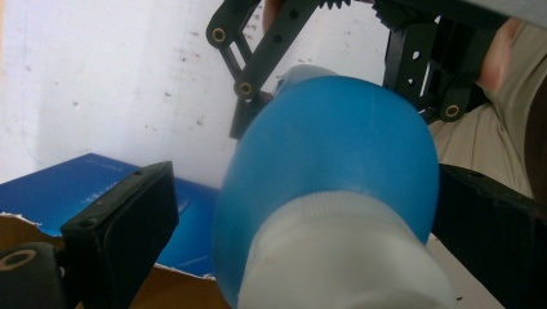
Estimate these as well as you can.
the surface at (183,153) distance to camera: 0.36m
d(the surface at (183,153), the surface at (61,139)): 0.16m
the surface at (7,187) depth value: 0.24m
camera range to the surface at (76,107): 0.35m
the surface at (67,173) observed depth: 0.29m
